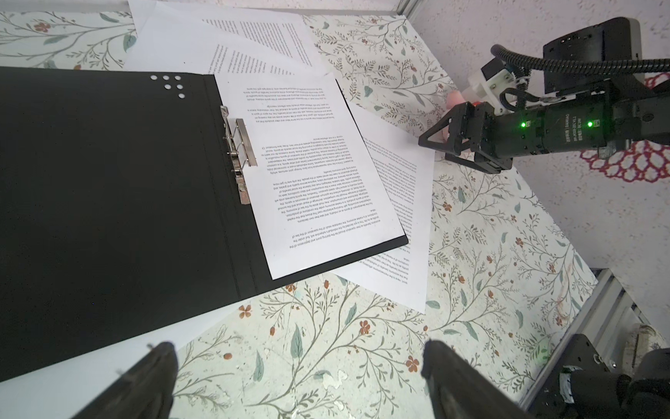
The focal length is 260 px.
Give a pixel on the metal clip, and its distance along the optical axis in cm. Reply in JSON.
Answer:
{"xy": [239, 155], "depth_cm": 33.1}

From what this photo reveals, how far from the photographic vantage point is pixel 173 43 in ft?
1.17

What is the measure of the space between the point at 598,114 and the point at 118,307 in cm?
51.3

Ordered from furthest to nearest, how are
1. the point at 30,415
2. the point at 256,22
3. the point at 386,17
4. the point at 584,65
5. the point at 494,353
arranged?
the point at 386,17 > the point at 256,22 > the point at 494,353 > the point at 584,65 > the point at 30,415

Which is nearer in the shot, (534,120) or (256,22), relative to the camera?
(534,120)

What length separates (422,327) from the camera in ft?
1.18

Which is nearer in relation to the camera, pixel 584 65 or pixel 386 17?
pixel 584 65

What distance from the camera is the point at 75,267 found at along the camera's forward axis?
214mm

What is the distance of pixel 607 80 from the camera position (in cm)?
30.0

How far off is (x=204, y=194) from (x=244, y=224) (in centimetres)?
5.7

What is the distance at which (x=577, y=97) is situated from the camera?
323mm

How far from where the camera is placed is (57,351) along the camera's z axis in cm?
18.9

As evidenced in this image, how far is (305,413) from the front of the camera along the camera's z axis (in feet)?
0.85

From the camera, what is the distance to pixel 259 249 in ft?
0.97

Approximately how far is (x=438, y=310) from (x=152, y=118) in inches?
17.72

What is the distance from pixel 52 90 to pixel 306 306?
0.38 metres

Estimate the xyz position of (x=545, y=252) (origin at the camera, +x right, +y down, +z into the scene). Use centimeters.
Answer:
(39.5, 7.6, 54.4)

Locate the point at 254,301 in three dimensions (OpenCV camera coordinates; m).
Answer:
(-0.091, 0.095, 0.276)
